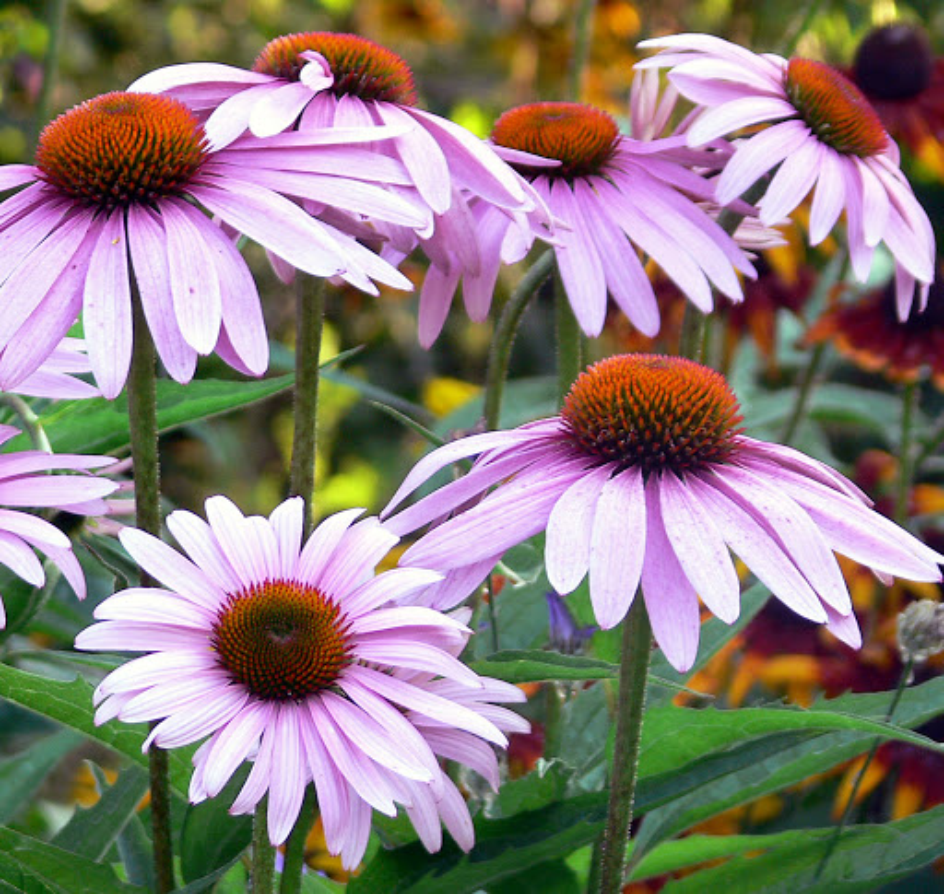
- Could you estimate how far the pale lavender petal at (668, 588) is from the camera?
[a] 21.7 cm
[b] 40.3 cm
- b
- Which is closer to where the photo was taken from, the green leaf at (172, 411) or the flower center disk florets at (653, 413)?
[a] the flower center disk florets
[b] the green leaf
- a
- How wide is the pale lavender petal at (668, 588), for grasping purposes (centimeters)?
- 0.9 cm.
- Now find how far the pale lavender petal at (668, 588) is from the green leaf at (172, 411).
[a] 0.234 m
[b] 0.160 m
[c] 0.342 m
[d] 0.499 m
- b
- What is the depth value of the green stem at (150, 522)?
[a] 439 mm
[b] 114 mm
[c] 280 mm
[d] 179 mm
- a
